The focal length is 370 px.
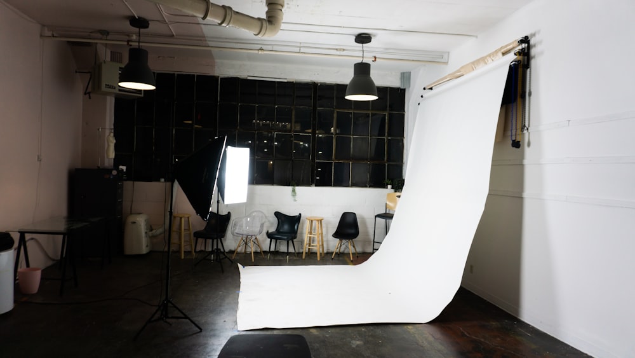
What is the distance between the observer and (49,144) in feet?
16.0

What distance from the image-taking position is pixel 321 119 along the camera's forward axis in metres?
6.39

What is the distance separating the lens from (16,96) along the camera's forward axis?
4.21 metres

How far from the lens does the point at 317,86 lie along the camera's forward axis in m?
6.38

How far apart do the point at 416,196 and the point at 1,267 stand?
4350mm

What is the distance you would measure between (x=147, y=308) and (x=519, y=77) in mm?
4229

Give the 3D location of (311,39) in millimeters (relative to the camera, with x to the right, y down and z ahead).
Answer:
(-79, -1840, 4879)

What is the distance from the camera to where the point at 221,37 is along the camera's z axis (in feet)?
16.2

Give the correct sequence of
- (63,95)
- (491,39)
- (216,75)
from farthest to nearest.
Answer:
1. (216,75)
2. (63,95)
3. (491,39)

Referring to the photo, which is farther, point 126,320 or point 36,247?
point 36,247

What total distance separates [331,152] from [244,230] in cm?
200

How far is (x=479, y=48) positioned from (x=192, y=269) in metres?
4.58

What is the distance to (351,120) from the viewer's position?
6.45 metres

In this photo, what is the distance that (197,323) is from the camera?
10.7ft

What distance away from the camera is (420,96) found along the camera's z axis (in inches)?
225

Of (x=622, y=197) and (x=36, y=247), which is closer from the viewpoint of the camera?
(x=622, y=197)

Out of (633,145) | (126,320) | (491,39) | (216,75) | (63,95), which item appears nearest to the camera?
(633,145)

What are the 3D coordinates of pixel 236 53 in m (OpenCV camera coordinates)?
(-1.23, -1.91, 5.64)

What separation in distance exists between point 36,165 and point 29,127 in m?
0.48

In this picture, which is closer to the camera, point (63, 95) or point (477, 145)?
point (477, 145)

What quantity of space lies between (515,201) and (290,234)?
10.3 feet

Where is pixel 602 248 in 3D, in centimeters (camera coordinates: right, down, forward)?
(214, 52, 278)

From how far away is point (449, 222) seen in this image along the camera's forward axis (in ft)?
12.7
